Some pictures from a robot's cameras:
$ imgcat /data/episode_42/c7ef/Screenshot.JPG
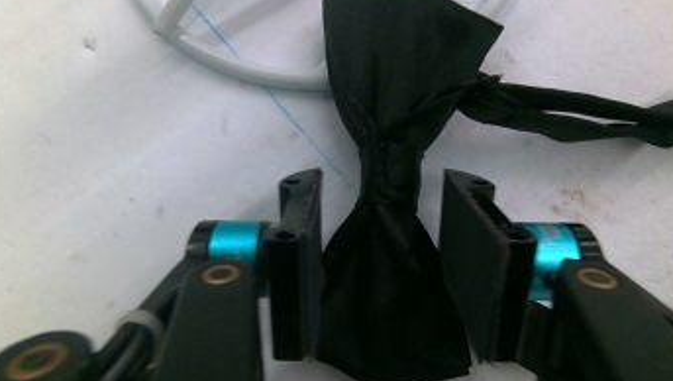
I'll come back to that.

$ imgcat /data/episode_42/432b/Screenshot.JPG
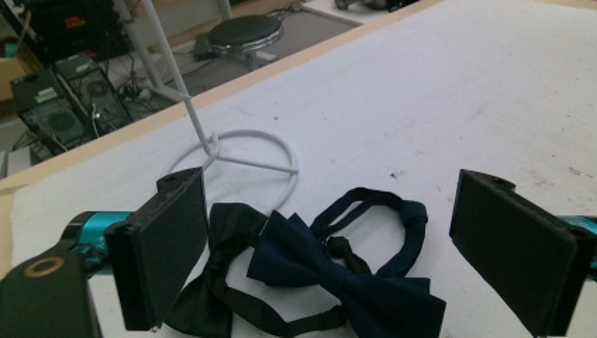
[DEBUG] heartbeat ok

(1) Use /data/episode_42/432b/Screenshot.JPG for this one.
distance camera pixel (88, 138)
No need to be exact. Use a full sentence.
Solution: The distance between the lens and pixel (88, 138) is 1283 millimeters.
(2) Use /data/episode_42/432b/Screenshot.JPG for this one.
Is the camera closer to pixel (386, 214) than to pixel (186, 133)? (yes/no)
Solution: Yes.
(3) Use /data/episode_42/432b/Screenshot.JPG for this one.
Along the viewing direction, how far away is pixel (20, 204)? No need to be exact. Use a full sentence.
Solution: The estimated depth of pixel (20, 204) from the camera is 305 millimeters.
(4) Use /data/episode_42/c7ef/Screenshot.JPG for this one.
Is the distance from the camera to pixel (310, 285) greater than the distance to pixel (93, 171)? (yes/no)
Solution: No.
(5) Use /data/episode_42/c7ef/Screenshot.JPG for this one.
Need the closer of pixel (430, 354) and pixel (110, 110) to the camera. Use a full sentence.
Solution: Comparing pixel (430, 354) and pixel (110, 110), the smaller distance from the camera belongs to pixel (430, 354).
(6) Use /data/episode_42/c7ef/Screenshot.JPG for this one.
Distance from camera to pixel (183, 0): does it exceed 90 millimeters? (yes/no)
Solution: Yes.
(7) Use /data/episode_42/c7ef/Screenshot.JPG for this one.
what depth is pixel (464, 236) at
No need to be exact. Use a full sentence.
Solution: As far as I can tell, pixel (464, 236) is 83 millimeters from the camera.
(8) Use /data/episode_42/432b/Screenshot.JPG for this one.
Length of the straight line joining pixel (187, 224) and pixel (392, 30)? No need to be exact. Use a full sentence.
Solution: A string stretched from pixel (187, 224) to pixel (392, 30) would measure 525 millimeters.
